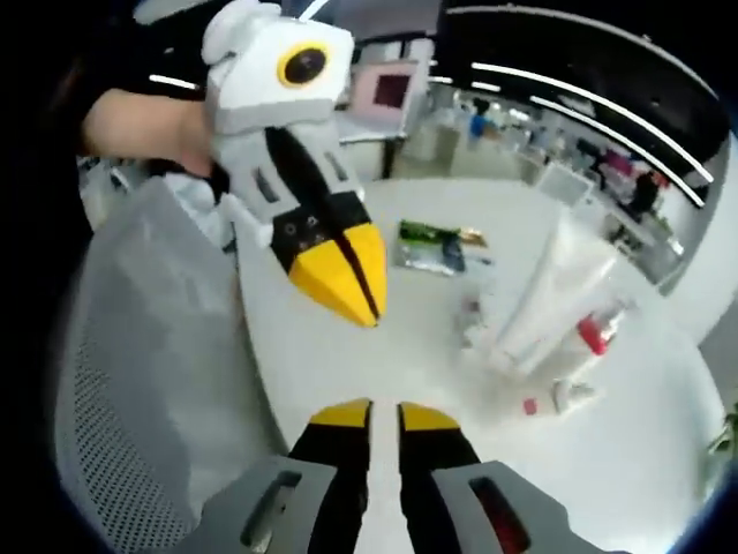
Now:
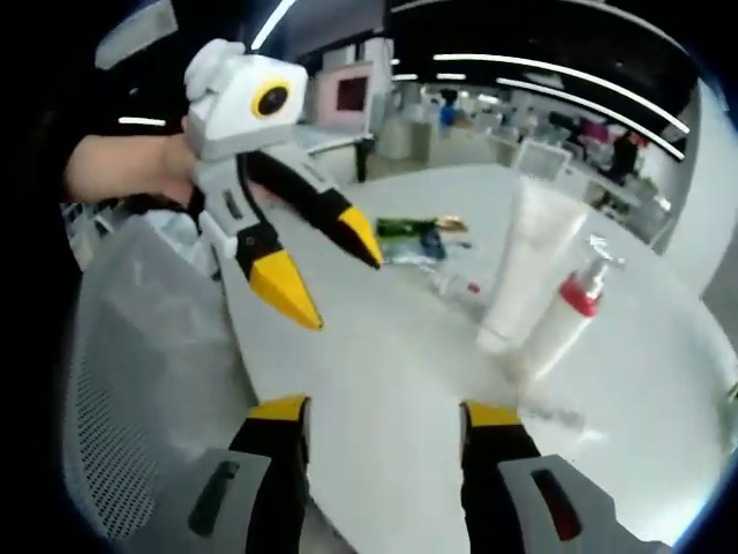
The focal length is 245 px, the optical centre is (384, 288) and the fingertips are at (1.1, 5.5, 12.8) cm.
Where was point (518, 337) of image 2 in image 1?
[529, 365]
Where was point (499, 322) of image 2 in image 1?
[514, 347]
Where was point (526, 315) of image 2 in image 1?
[540, 345]
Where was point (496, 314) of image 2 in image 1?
[511, 339]
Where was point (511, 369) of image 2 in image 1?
[519, 396]
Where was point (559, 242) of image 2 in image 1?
[583, 283]
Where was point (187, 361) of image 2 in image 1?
[191, 336]
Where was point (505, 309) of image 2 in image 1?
[521, 336]
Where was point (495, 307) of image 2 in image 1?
[511, 332]
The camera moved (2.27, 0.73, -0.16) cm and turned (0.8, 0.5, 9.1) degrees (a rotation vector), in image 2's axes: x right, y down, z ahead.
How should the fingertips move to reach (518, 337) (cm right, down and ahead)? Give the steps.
In image 1: (529, 365)
Lens distortion: too large to triangulate
Depth ≈ 22.5 cm
Right of the camera ≈ 14.0 cm
Down from the camera ≈ 5.1 cm
From the fingertips = (right, down, depth) − fingertips = (14.0, 5.1, 22.5) − (1.1, 5.5, 12.8) = (12.9, -0.4, 9.7) cm
Between the fingers? no
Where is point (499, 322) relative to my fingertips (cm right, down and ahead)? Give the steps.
In image 1: (514, 347)
Lens distortion: too large to triangulate
Depth ≈ 22.4 cm
Right of the camera ≈ 11.5 cm
Down from the camera ≈ 3.4 cm
From the fingertips = (right, down, depth) − fingertips = (11.5, 3.4, 22.4) − (1.1, 5.5, 12.8) = (10.4, -2.1, 9.6) cm
Between the fingers? no
